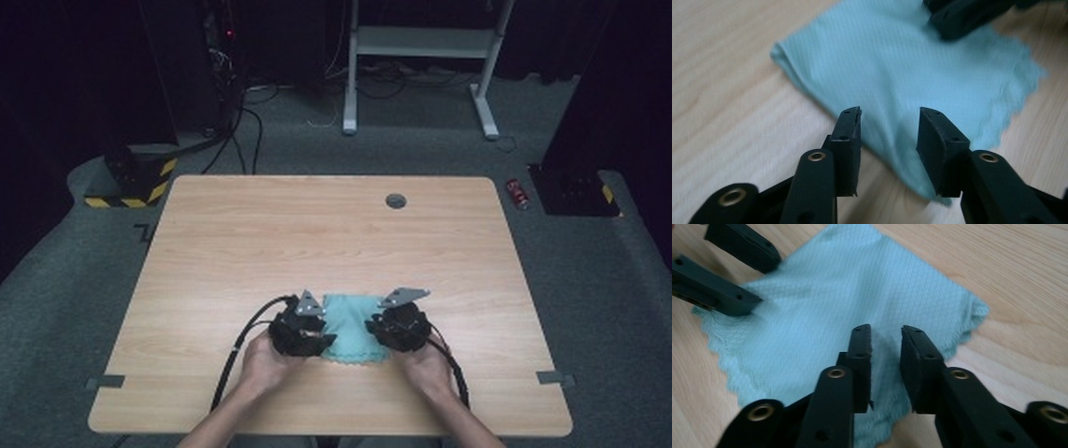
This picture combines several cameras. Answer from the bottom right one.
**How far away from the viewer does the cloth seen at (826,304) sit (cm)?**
The cloth seen at (826,304) sits about 12.9 centimetres away.

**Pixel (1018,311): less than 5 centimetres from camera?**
No.

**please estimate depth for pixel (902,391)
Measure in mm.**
Approximately 101 millimetres.

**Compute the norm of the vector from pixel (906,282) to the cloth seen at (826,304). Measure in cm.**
5.1 centimetres

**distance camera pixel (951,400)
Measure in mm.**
The depth is 60 millimetres.

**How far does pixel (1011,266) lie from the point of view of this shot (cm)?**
Its depth is about 13.9 centimetres.

